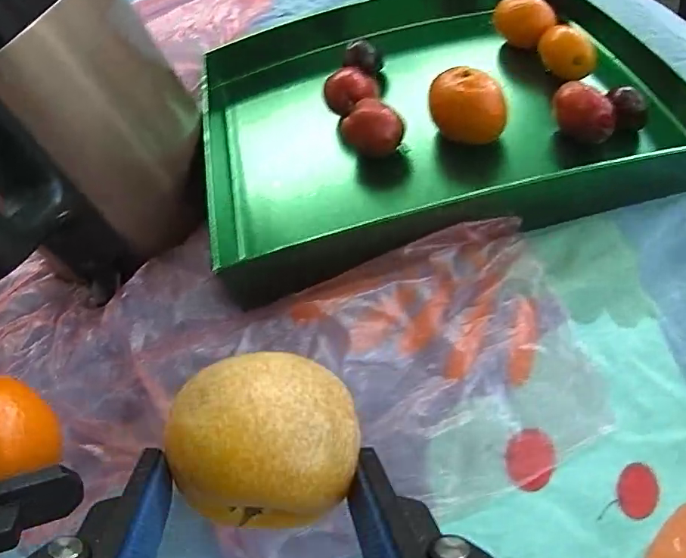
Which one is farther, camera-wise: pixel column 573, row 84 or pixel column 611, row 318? Pixel column 573, row 84
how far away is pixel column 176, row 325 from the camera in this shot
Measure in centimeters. 21.0 centimetres
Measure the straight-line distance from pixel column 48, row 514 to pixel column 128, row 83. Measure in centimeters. 19.1 centimetres
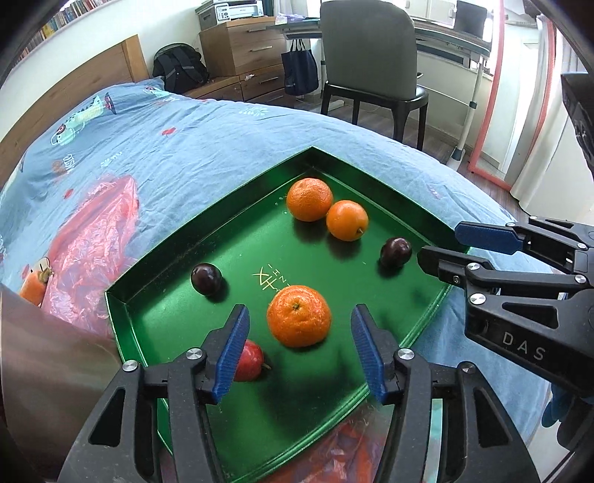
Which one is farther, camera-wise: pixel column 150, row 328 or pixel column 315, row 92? Pixel column 315, row 92
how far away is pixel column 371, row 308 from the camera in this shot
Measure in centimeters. 17.6 centimetres
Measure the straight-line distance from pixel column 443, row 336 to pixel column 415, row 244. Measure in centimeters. 9.4 centimetres
